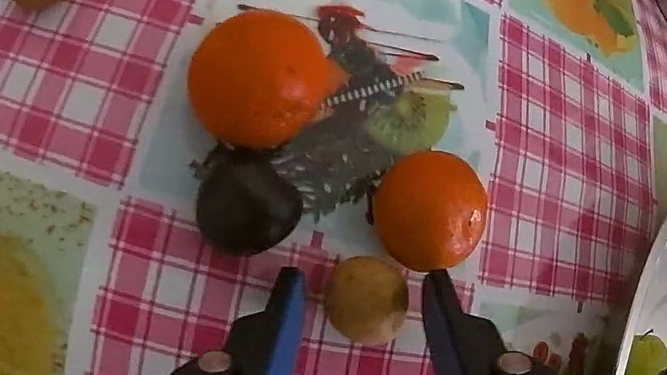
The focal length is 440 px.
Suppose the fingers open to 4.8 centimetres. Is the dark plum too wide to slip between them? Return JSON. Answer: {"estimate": false}
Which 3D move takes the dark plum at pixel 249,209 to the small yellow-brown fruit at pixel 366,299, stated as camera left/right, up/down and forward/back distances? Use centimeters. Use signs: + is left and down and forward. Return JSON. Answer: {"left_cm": -3, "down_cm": 3, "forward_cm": 1}
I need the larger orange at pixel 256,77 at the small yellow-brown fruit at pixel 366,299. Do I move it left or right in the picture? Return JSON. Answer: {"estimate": "right"}
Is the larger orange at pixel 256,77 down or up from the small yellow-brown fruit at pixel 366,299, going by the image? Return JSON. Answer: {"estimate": "up"}
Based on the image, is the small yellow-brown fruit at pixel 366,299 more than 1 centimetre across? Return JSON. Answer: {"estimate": true}
